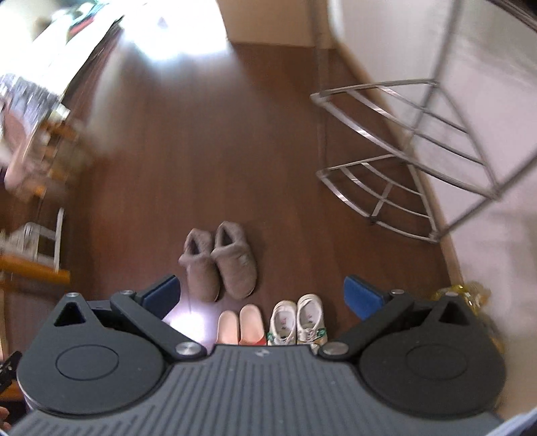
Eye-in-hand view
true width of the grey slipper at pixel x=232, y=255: 129 millimetres.
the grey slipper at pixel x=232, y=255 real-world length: 272 millimetres.
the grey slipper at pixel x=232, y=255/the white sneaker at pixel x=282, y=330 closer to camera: The white sneaker.
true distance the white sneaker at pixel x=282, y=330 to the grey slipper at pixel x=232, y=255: 305 millimetres.
